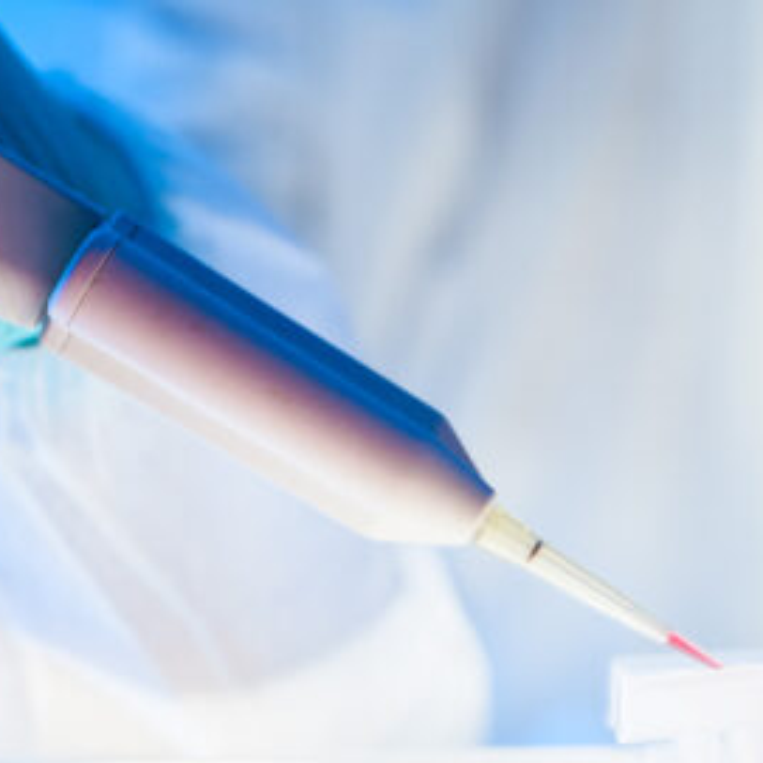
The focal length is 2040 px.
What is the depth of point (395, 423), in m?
0.335
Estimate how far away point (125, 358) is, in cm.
34.0
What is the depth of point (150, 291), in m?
0.338
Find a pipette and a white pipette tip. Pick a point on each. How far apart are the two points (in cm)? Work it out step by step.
Pipette: at (229, 367), depth ≈ 33.6 cm
White pipette tip: at (575, 578), depth ≈ 34.8 cm
Gap across the image ≈ 6.7 cm
Depth gap = 34.8 - 33.6 = 1.2 cm
Straight-line distance = sqrt(gap across the image^2 + depth gap^2) = sqrt(6.7^2 + 1.2^2) = 6.8 cm
